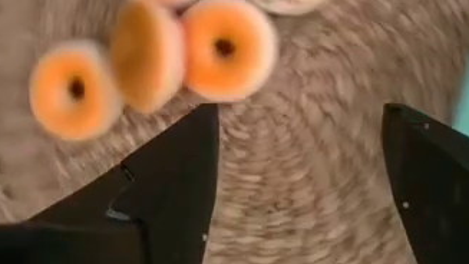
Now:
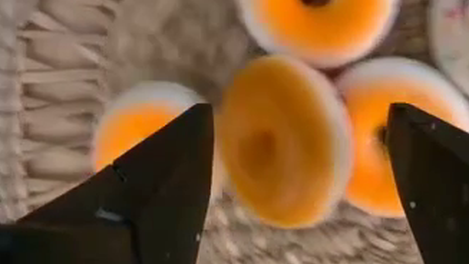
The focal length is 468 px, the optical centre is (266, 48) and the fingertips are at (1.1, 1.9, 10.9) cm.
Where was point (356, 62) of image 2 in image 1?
[193, 1]
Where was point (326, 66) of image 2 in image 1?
[174, 6]
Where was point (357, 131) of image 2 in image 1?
[195, 44]
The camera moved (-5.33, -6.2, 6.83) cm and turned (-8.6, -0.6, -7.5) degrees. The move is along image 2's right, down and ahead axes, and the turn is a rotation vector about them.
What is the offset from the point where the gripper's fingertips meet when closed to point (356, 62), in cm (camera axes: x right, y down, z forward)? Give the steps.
In image 1: (193, 1)
Lens distortion: small
With the camera's turn undone = (193, 1) rotated by (8.6, 0.6, 7.5) degrees = (208, -80)
Shift in x = 208 − 356 = -148 px
Pixels from centre = 208 − 266 = -58 px
Depth = (focal length × move right − pixels from centre × move ahead) / shift = (468 × (-5.33) − (-58) × 6.83) / (-148) = (-2494.44 − (-396.14)) / (-148) = -2098.3 / (-148) = 14.2 cm
Right of the camera = (x − centre x) × depth / focal length = (356 − 266) × 14.2 / 468 = 2.7 cm
Down from the camera = (y − centre y) × depth / focal length = (62 − 48) × 14.2 / 468 = 0.4 cm
Offset = (right, down, depth) − fingertips = (2.7, 0.4, 14.2) − (1.1, 1.9, 10.9) = (1.6, -1.5, 3.3) cm
Between the fingers? no
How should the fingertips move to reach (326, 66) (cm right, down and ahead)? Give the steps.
In image 1: (174, 6)
Lens distortion: small
With the camera's turn undone = (174, 6) rotated by (8.6, 0.6, 7.5) degrees = (188, -78)
Shift in y = -78 − 66 = -144 px
Pixels from centre = -78 − 48 = -126 px
Depth = (focal length × move down − pixels from centre × move ahead) / shift = (468 × (-6.2) − (-126) × 6.83) / (-144) = (-2901.6 − (-860.58)) / (-144) = -2041.02 / (-144) = 14.2 cm
Right of the camera = (x − centre x) × depth / focal length = (326 − 266) × 14.2 / 468 = 1.8 cm
Down from the camera = (y − centre y) × depth / focal length = (66 − 48) × 14.2 / 468 = 0.5 cm
Offset = (right, down, depth) − fingertips = (1.8, 0.5, 14.2) − (1.1, 1.9, 10.9) = (0.7, -1.4, 3.3) cm
Between the fingers? no
